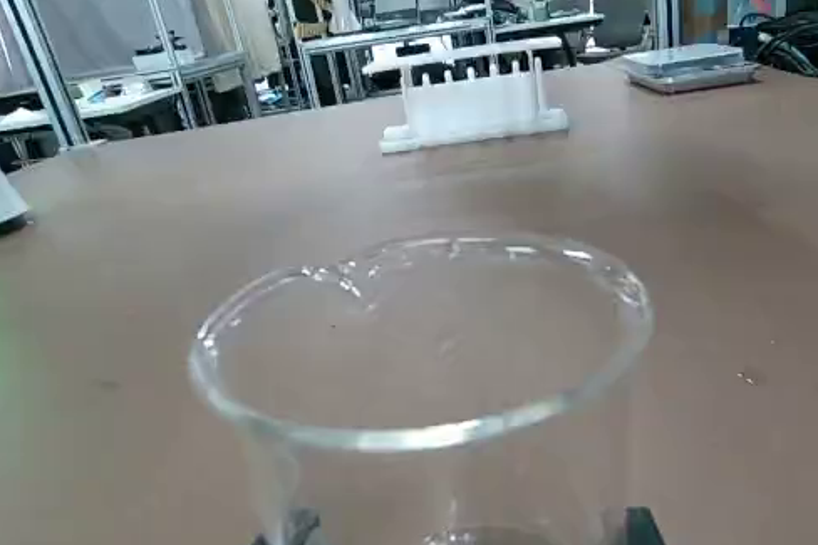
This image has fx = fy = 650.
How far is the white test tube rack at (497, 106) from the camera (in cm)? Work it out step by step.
Actual span: about 10.5 cm
Edge pixels: (460, 49), (472, 141)
Apparent span = sqrt((472 - 460)^2 + (141 - 49)^2) = 93 px
Depth = focal length * actual span / apparent span = 650 * 10.5 / 93 = 73.4 cm
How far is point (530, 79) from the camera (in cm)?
75.0
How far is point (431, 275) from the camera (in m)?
0.166
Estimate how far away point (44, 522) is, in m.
0.230
